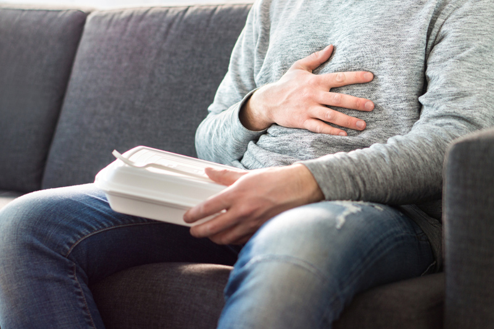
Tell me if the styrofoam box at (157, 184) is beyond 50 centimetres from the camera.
yep
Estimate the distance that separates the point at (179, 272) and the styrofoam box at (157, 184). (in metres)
approx. 0.171 metres
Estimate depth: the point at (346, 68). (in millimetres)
approx. 1014 millimetres
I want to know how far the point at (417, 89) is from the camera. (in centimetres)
approx. 95.7 centimetres
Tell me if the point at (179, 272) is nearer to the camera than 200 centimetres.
yep
